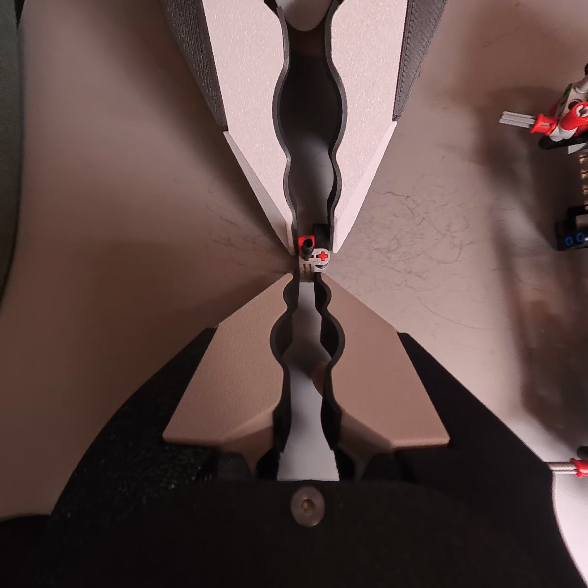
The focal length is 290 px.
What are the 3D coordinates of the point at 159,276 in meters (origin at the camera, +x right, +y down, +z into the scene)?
(-0.072, -0.009, 0.162)

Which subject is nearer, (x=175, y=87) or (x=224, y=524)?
(x=224, y=524)

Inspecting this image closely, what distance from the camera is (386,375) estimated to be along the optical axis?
0.253ft

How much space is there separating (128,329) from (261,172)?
10.7 centimetres

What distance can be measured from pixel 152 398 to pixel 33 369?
130 mm

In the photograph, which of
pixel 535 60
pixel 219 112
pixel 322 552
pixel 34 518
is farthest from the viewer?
pixel 535 60

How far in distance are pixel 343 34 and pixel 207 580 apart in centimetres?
14.4

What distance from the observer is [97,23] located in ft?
0.603

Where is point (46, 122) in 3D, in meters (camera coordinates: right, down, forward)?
(-0.139, -0.096, 0.176)

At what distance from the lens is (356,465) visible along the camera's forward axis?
0.081 metres

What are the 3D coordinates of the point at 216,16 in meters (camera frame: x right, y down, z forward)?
(-0.025, -0.090, 0.099)

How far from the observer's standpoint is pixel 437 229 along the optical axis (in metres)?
0.161

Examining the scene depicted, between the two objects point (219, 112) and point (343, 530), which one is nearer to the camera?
point (343, 530)

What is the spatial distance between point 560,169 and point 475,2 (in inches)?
4.59

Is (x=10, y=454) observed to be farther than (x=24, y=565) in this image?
Yes

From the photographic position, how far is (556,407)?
5.72 inches

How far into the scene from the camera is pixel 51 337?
15.9 centimetres

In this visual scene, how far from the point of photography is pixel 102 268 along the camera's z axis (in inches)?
6.45

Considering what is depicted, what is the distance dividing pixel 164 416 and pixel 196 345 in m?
0.025

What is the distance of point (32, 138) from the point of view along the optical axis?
175 millimetres

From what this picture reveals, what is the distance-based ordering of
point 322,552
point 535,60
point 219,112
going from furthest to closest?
1. point 535,60
2. point 219,112
3. point 322,552

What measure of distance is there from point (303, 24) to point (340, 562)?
0.560 feet

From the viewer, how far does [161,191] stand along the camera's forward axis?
16.9 centimetres
